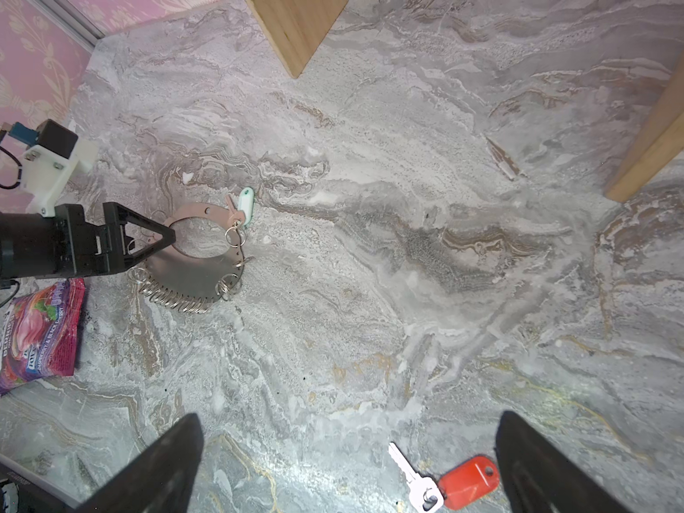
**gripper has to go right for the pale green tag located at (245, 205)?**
Nope

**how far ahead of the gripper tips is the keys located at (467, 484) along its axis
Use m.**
~0.068 metres

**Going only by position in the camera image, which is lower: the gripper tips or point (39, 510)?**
Point (39, 510)

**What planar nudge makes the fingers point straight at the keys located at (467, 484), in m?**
Right by 0.093 metres; down by 0.158 metres

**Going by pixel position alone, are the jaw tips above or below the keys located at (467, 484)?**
Above

